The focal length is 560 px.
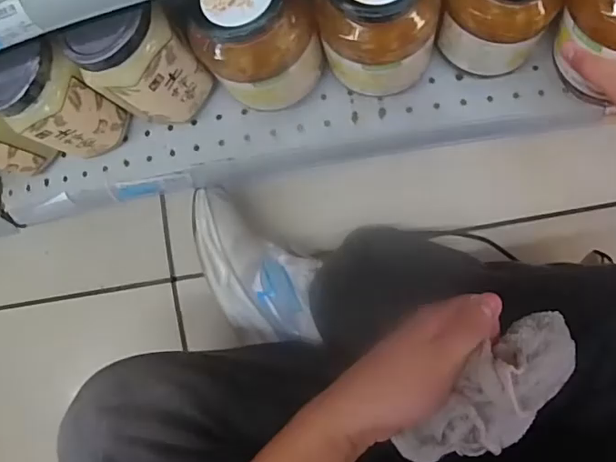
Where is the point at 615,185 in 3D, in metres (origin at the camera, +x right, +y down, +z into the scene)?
(0.382, -0.058, 0.624)

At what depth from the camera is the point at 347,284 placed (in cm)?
55.2

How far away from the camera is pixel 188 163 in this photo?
52.7 centimetres

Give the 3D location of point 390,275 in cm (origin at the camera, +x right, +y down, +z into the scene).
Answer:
(7.9, 4.3, 53.5)

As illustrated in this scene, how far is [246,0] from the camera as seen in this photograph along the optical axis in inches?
14.16

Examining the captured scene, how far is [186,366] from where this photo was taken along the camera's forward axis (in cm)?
46.1

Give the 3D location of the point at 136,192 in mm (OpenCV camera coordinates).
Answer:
(-173, -37, 542)

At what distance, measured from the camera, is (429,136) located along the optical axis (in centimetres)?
50.8

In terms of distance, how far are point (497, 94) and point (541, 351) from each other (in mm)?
259

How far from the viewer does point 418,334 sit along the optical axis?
1.128 feet

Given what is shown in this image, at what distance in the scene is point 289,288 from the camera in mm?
559

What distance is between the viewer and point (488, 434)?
325mm

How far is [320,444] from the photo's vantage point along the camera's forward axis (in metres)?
0.342
